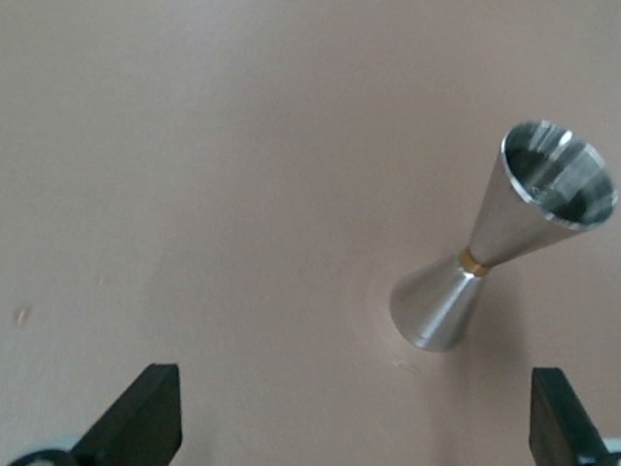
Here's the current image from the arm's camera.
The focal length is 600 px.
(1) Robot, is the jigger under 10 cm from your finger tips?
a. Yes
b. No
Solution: a
